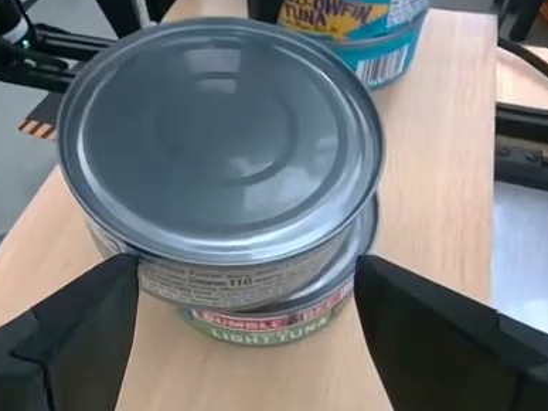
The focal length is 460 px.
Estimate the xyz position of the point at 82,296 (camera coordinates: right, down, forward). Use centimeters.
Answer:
(-3.3, 1.6, 7.5)

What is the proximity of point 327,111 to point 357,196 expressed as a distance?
0.078ft

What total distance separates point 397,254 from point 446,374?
11.1 cm

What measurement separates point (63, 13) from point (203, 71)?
240.6 centimetres

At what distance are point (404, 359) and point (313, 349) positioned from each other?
80 mm

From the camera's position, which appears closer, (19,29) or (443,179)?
(443,179)

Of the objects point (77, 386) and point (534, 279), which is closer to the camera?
point (77, 386)

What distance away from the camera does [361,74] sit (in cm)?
22.7

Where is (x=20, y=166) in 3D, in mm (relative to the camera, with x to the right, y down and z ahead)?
(-885, -135, 1487)

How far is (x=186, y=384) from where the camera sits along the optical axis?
6.17 inches

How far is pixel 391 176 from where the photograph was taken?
0.683 feet

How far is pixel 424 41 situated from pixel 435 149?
78 millimetres

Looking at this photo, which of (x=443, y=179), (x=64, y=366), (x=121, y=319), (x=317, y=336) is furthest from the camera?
(x=443, y=179)

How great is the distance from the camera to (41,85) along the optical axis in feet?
1.583

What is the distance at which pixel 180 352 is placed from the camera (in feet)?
0.535

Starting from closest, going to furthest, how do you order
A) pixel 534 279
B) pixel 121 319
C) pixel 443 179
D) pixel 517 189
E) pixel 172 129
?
pixel 121 319
pixel 172 129
pixel 443 179
pixel 534 279
pixel 517 189

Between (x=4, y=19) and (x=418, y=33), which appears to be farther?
(x=4, y=19)

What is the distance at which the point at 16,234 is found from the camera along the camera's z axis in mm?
188

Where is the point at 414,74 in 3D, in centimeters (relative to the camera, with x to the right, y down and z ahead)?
(7.1, -6.7, 24.5)

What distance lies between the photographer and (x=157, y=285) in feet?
0.349

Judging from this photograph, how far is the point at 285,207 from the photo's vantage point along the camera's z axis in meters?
0.103

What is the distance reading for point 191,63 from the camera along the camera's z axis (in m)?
0.120

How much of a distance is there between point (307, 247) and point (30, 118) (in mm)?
1835
